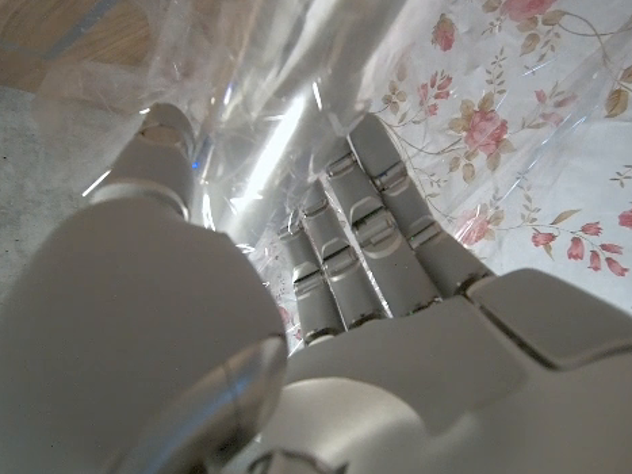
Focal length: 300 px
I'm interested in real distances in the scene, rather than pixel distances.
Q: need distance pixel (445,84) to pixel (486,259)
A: 25.5 cm
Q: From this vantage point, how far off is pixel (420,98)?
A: 48.9 cm
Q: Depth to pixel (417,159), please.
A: 50.2 cm
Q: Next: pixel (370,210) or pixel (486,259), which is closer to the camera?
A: pixel (370,210)
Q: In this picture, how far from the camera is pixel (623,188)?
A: 35.5 cm
